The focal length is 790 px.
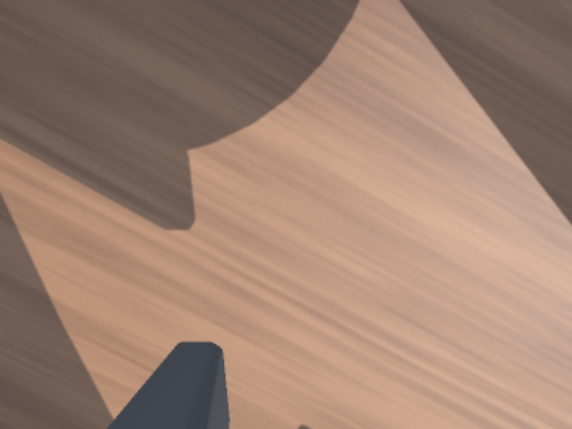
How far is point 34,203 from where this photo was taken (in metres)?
0.144

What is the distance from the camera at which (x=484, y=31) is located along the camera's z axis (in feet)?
0.402

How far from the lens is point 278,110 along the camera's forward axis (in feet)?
0.432

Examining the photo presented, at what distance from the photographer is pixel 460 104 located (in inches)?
5.00

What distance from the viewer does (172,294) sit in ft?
0.480

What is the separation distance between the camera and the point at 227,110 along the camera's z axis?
0.133 metres

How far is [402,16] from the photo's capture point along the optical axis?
0.124 m

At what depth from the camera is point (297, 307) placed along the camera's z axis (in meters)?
0.144
